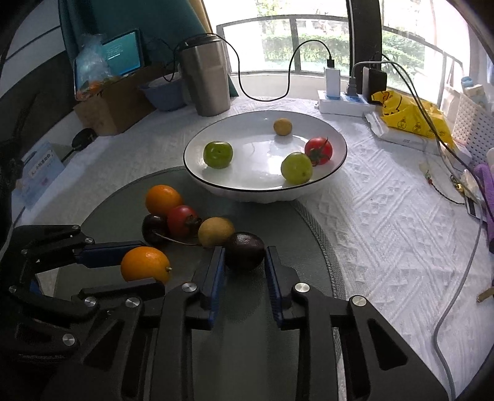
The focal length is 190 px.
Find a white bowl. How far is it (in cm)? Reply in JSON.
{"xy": [253, 177], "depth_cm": 19.1}
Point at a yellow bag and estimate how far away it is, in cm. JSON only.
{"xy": [393, 114], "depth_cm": 18.3}
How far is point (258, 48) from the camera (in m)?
1.43
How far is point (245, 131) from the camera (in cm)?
25.5
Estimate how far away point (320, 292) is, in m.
0.07
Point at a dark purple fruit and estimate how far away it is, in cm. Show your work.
Position in the image: (244, 248)
Opposite edges: (243, 232), (245, 271)
Apparent span = √((245 - 243)² + (271 - 232)²) = 39 px
Physical span ≈ 2.6 cm
Distance = focal length × physical span / apparent span = 190 × 2.6 / 39 = 12.7 cm
